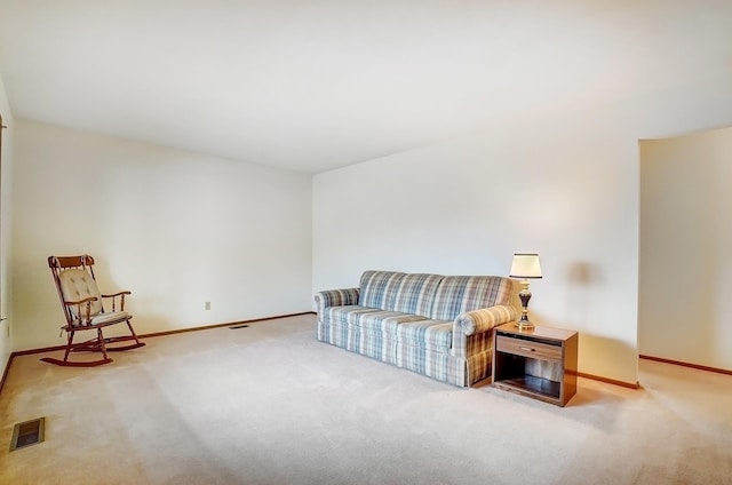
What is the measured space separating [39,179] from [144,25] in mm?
2956

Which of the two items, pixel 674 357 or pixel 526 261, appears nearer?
pixel 526 261

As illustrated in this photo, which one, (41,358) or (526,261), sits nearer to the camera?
(526,261)

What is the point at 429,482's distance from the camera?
5.76 ft

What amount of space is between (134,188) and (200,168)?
0.89 metres

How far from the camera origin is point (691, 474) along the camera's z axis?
1.84 m

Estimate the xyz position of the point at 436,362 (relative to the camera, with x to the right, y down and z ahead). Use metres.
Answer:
(0.62, 1.06, 3.20)

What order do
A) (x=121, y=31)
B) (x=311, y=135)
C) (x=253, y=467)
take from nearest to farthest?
(x=253, y=467) → (x=121, y=31) → (x=311, y=135)

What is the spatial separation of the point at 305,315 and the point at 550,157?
4387mm

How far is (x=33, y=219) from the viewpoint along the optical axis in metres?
3.93

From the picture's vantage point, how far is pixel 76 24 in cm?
217

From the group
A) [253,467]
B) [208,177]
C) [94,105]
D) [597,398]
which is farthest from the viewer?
[208,177]

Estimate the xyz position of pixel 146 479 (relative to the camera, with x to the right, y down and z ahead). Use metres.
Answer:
(-1.06, 1.15, 1.75)

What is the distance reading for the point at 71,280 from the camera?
12.3 feet

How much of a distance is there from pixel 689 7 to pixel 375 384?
316 centimetres

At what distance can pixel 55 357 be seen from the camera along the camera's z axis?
3.72 meters

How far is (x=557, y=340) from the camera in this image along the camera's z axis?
106 inches

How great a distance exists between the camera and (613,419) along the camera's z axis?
244 cm

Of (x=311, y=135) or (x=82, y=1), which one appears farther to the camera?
(x=311, y=135)

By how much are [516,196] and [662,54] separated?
1.63 meters

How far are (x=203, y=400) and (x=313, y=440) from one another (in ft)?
3.47

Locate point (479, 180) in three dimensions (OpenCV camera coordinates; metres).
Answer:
(1.29, -0.71, 4.08)

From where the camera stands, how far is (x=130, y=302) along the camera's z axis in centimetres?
452
